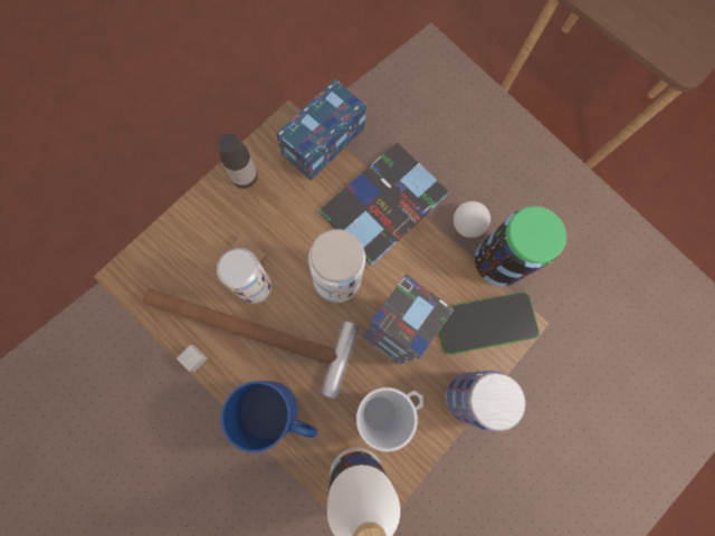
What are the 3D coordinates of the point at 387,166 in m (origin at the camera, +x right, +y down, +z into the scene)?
(0.049, -0.167, 0.770)

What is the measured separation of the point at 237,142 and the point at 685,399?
2.529 feet

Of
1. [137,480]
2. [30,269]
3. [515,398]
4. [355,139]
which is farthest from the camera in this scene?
[30,269]

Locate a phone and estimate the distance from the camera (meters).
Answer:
[489,323], 0.718 meters

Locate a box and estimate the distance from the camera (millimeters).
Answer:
[407, 322], 529 millimeters

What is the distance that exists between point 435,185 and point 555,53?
1.239m

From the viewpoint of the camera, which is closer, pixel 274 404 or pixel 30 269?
pixel 274 404

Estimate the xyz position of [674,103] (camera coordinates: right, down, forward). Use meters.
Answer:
(1.108, -0.576, 1.632)

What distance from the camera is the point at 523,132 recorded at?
2.654 feet

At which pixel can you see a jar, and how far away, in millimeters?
(486,400), 575 millimeters

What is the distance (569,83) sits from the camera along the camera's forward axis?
1.634m

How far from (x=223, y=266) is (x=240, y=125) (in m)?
1.081

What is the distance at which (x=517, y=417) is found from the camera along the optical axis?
1.876 ft

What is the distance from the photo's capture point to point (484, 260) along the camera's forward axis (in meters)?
0.699

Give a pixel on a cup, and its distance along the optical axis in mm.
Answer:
(387, 419), 683 mm

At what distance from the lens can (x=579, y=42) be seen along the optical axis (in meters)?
1.676

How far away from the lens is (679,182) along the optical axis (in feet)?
5.118

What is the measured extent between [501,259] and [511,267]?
1.7 cm

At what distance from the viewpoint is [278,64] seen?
1605mm

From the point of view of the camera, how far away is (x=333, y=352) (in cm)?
68.3

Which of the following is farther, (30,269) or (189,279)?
(30,269)
